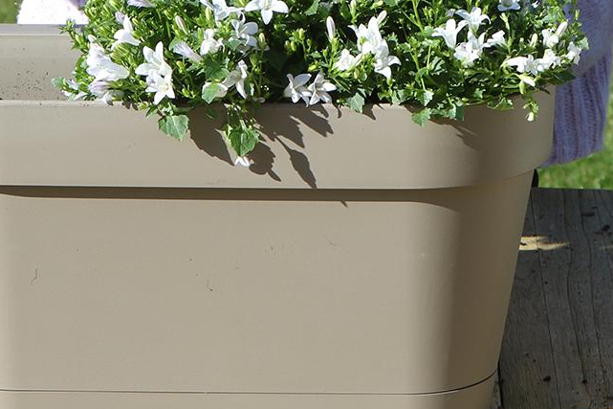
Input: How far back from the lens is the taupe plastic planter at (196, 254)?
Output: Around 1.46 meters
